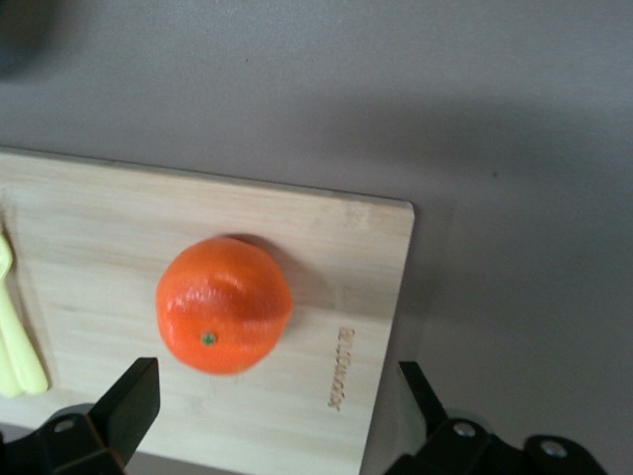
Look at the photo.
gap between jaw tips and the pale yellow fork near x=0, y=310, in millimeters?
Roughly 234 millimeters
